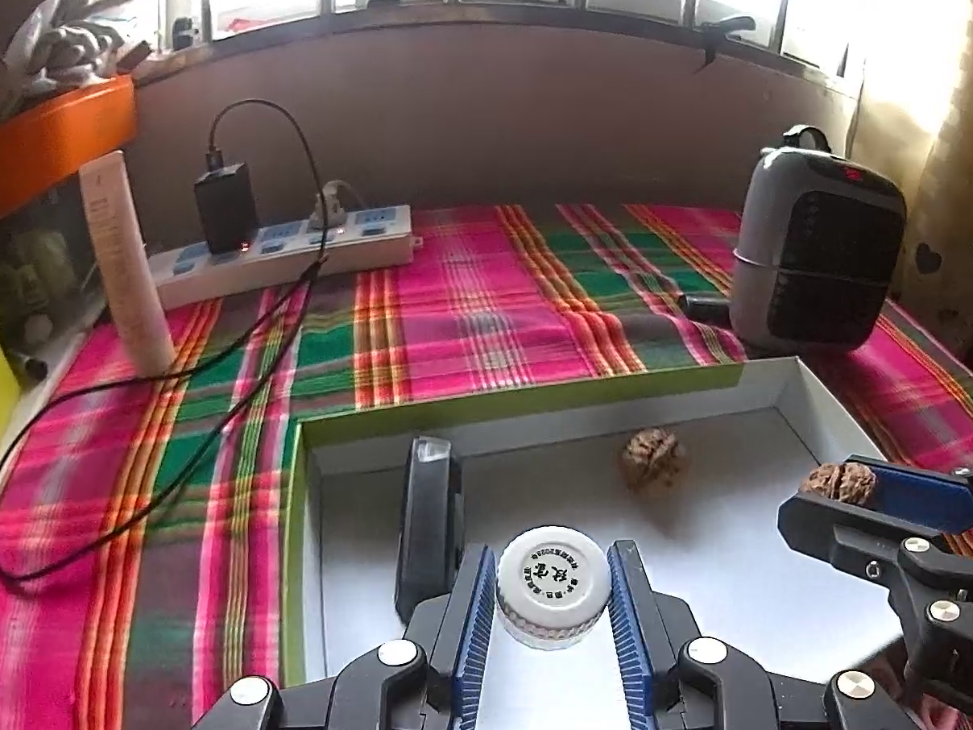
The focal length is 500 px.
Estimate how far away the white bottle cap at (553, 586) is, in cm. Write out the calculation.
Real size ≈ 2.9 cm
Endpoints: (553, 526), (553, 648)
Size in the image = 648 − 526 = 122 px
Depth = focal length × real size / size in the image = 500 × 2.9 / 122 = 11.9 cm
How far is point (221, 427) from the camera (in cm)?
21.1
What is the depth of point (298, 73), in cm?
36.0
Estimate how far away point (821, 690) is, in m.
0.067
